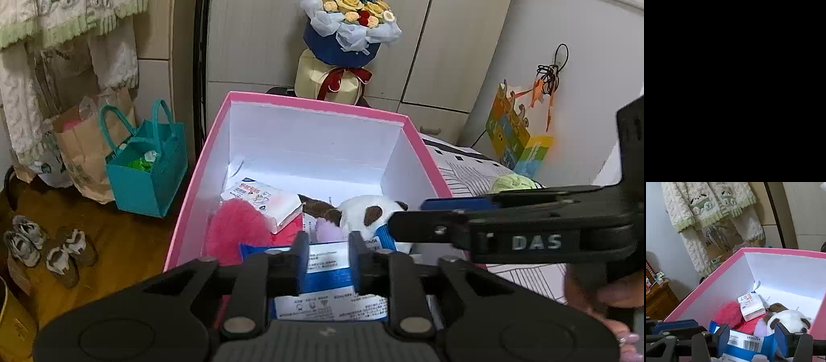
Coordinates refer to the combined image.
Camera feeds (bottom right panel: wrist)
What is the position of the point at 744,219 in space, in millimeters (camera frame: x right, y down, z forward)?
(56, -396, 1163)

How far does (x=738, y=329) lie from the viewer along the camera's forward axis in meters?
0.282

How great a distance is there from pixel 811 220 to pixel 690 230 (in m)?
0.722

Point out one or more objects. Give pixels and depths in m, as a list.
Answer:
- brown-and-white plush (788,317): 0.203 m
- blue-and-white pack (746,346): 0.199 m
- small white packet (750,306): 0.297 m

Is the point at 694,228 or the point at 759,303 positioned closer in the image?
the point at 759,303

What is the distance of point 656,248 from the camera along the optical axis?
1.368 metres

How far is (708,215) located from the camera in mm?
917

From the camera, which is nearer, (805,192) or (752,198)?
(805,192)

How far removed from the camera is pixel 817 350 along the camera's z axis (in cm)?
7.7

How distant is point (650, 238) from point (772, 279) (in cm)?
133.3

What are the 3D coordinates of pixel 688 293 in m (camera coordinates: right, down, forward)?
(-0.502, 0.213, 1.652)

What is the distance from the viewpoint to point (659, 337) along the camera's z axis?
0.411 ft

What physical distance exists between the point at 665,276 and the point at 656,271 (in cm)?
11.3

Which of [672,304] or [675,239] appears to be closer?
[672,304]

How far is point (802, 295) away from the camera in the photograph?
0.315m

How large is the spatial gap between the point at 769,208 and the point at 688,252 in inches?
25.49

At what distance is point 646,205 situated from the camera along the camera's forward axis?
1219 millimetres

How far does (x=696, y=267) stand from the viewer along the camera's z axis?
1053 mm
